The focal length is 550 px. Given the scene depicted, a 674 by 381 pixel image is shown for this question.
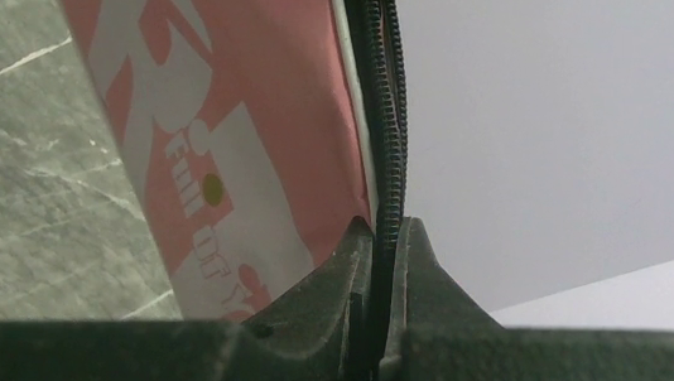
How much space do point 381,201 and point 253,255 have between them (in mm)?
64

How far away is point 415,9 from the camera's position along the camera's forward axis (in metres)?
0.660

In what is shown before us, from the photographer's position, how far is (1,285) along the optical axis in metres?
0.337

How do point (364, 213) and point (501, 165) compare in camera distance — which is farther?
point (501, 165)

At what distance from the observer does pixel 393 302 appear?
0.086m

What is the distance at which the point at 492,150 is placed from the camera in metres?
0.738

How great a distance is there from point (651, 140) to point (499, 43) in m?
0.249

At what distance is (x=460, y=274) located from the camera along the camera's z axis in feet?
2.815

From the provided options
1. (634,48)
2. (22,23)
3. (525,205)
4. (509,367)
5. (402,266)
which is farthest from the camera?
(525,205)

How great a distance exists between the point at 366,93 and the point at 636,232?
765 millimetres

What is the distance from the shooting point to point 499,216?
0.790 metres

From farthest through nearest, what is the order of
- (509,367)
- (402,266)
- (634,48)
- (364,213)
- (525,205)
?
(525,205) > (634,48) > (364,213) > (402,266) > (509,367)

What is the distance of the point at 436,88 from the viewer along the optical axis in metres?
0.708

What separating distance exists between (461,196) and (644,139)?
0.861ft

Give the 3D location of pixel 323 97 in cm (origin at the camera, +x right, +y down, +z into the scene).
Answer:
(-0.3, -2.4, 14.1)

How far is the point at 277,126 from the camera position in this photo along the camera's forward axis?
158mm

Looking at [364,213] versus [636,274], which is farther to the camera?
[636,274]

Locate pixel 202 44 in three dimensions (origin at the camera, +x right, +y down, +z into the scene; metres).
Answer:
(-0.041, -0.045, 0.173)

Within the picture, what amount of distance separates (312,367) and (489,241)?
80.9cm

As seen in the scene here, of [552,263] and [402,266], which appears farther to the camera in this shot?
[552,263]

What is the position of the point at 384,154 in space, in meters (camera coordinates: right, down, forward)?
(0.012, -0.009, 0.131)

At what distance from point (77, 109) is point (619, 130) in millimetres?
620

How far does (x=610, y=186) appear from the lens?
72.8 cm
